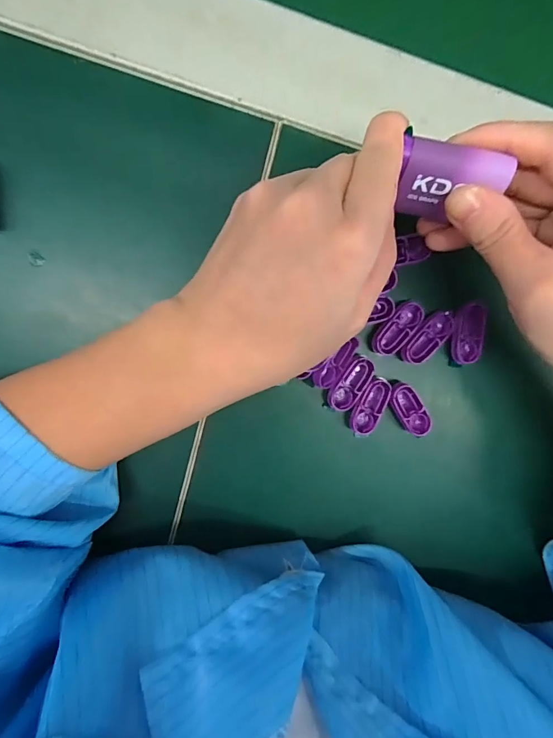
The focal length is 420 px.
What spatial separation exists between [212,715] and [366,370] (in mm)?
172

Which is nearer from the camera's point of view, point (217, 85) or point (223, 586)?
point (223, 586)

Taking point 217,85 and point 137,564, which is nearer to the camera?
point 137,564

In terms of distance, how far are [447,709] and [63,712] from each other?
0.147m

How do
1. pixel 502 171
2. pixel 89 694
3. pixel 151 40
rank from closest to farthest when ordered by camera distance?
pixel 89 694 → pixel 502 171 → pixel 151 40

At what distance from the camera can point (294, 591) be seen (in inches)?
7.31

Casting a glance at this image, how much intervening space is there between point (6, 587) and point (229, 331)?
0.127 meters

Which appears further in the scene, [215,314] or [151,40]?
[151,40]

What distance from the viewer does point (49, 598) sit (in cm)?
16.7

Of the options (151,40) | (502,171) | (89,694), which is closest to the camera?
(89,694)

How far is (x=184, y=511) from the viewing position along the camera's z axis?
0.804ft

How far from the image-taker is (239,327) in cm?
16.1

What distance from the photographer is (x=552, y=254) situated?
0.574ft

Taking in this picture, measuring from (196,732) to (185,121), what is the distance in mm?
266

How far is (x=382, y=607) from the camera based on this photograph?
214 millimetres

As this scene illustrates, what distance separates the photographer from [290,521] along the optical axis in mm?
250

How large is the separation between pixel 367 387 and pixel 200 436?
10.0 cm

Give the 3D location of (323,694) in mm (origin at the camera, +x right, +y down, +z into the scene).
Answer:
(19, 136, 171)

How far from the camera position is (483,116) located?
0.237m

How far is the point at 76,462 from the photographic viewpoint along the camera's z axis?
170 millimetres

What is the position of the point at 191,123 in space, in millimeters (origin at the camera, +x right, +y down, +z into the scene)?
(-44, -124, 218)

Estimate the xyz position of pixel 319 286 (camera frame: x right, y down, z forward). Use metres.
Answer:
(0.014, -0.028, 0.151)

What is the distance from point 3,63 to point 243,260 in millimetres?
164
